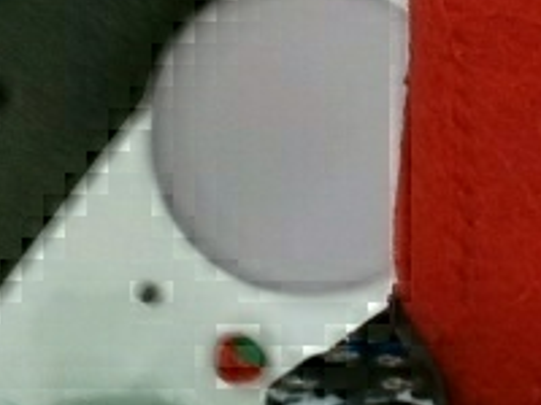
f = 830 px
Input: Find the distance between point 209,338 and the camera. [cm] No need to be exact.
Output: about 57 cm
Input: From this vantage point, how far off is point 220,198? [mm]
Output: about 574 mm
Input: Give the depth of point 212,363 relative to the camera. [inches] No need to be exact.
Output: about 23 in
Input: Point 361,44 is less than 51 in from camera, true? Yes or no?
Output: yes
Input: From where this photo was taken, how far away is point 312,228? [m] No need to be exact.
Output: about 0.57 m
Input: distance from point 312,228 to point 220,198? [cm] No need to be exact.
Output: about 7 cm
